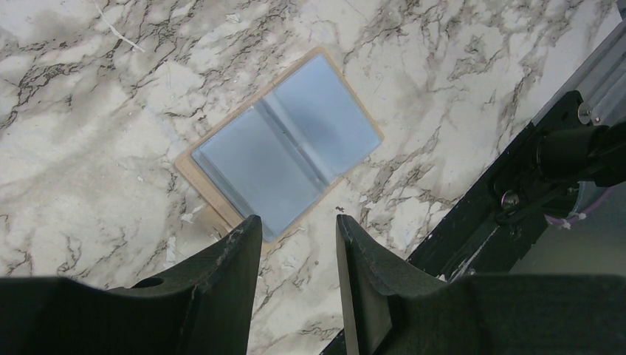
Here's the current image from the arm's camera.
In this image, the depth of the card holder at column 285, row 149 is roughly 260 mm.
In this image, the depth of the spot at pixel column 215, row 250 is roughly 100 mm.
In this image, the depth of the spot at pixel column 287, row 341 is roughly 284 mm.
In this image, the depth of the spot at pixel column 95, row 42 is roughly 217 mm.
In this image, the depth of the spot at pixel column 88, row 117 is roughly 217 mm.
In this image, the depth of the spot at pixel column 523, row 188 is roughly 377 mm.
